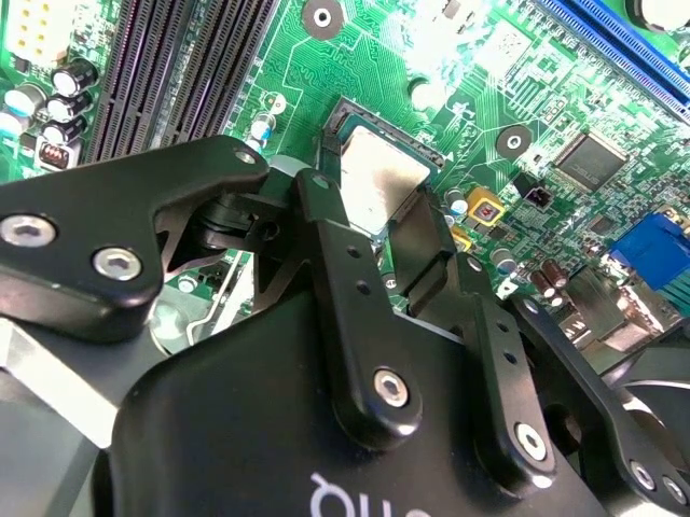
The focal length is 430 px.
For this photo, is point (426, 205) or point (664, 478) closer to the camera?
That would be point (664, 478).
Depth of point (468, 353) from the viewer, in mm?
Somewhere near 94mm.
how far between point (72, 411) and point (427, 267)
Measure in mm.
Best guess: 98mm.
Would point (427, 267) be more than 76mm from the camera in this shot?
yes
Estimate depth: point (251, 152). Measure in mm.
I'd estimate 112mm.
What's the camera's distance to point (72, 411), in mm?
Depth: 63mm.
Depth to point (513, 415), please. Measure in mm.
I'd say 76mm.
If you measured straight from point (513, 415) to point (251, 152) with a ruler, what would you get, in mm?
Approximately 86mm.
